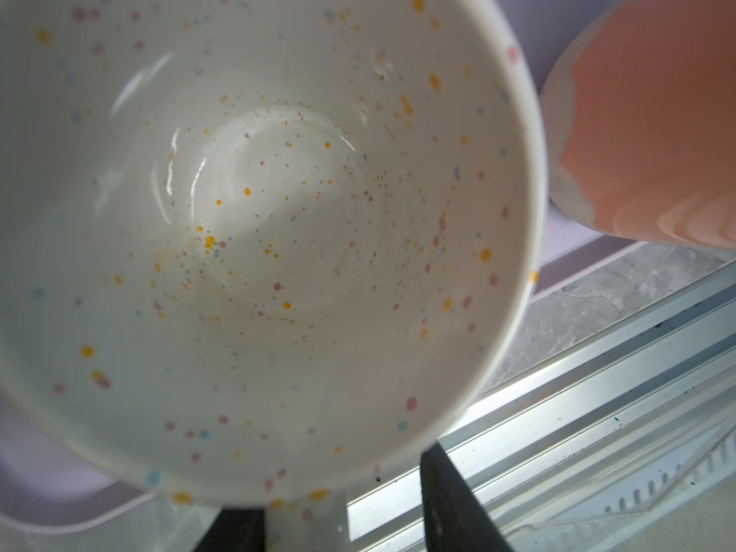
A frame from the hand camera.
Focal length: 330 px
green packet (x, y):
no green packet in this image
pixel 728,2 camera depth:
0.080 m
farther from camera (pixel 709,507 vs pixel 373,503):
pixel 709,507
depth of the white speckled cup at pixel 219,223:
0.118 m
